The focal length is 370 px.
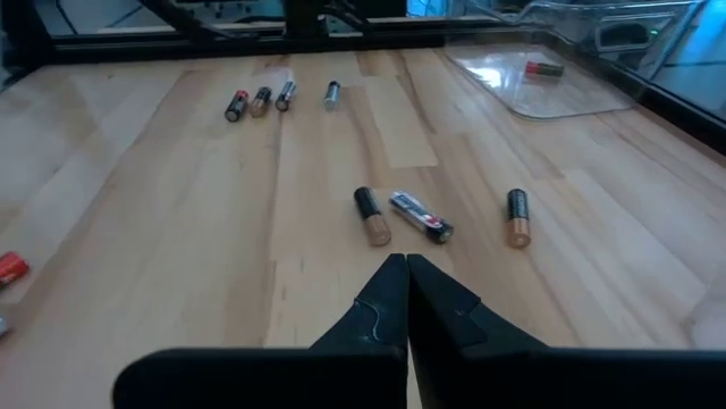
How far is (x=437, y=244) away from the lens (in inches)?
9.49

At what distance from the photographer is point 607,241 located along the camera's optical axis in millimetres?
242

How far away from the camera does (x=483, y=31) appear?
535 mm

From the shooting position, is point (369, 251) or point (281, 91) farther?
point (281, 91)

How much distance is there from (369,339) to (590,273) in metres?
0.21

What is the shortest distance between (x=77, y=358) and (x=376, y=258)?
0.16 m

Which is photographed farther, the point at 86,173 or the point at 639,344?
the point at 86,173

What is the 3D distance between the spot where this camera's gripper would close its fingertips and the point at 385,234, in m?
0.13

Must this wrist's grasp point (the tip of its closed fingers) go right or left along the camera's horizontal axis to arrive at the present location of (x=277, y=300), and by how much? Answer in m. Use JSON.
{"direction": "left", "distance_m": 0.061}

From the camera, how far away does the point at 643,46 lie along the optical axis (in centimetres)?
37.1

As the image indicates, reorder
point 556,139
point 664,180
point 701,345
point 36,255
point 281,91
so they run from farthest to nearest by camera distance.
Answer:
point 281,91
point 556,139
point 664,180
point 36,255
point 701,345

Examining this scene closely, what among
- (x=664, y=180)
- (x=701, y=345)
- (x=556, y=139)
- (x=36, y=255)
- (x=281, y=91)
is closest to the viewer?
(x=701, y=345)

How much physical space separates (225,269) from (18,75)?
481 mm

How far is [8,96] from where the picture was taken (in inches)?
16.81

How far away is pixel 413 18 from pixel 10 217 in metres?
0.53

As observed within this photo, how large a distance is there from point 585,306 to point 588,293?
10mm

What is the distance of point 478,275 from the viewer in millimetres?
222

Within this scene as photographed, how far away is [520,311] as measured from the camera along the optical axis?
0.664 feet

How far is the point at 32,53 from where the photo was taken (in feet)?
1.61

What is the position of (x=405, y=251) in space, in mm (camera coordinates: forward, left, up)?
(237, -25, -28)

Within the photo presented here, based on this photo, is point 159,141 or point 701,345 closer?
point 701,345

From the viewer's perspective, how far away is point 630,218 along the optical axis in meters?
0.26

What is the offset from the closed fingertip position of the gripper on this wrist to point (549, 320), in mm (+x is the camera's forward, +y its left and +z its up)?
(89, -88, -43)

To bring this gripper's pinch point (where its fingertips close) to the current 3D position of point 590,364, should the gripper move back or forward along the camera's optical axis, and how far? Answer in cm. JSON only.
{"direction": "back", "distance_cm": 7.4}

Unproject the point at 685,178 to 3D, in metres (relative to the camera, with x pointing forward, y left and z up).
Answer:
(0.295, -0.257, 0.023)

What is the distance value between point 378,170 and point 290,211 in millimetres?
82

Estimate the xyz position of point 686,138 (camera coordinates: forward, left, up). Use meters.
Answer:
(0.345, -0.302, 0.065)
